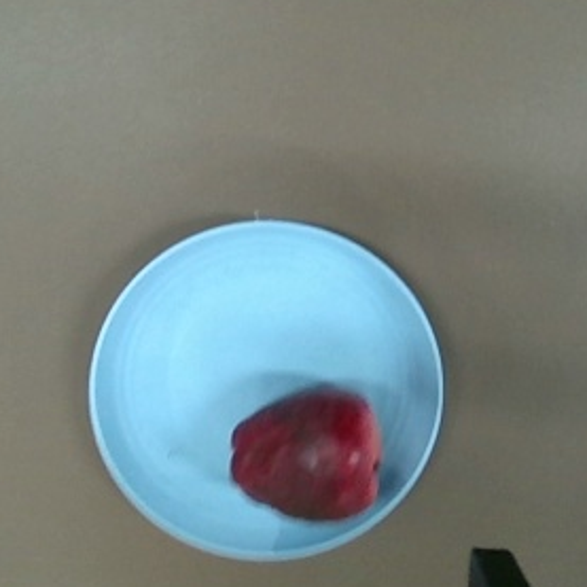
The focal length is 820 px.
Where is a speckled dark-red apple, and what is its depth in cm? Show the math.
Location: (306, 450)
Endpoints: (231, 448), (381, 458)
Size in the image = √((381 - 231)² + (458 - 448)²) = 150 px
True size ≈ 8.4 cm
Distance from the camera = focal length × true size / size in the image = 820 × 8.4 / 150 = 45.9 cm
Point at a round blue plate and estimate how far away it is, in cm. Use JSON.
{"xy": [187, 344], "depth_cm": 47.6}
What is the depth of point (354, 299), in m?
0.471
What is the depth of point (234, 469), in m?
0.458
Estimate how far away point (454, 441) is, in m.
0.498
